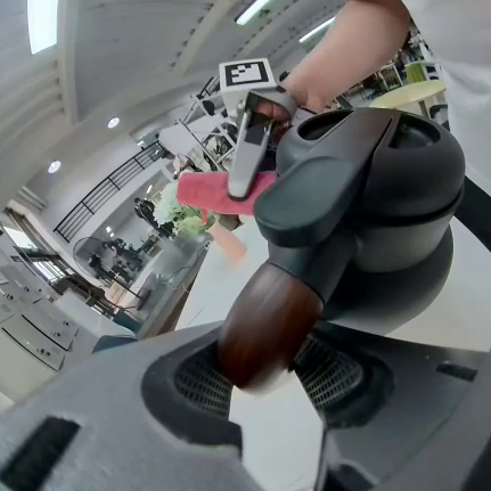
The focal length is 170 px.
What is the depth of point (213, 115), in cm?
212.6
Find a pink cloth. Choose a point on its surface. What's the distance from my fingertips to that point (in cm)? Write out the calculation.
Where the fingertips would meet: at (276, 314), depth ≈ 11.0 cm
Pink cloth: at (204, 191), depth ≈ 18.8 cm
Ahead = object depth - fingertip depth = 18.8 - 11.0 = 7.8 cm
Right of the fingertips ≈ -7.6 cm
Down from the fingertips ≈ -10.3 cm
Straight-line distance = √(ahead² + right² + down²) = √(7.8² + (-7.6)² + (-10.3)²) = 15.0 cm
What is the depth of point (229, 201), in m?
0.190
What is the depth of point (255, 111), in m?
0.176
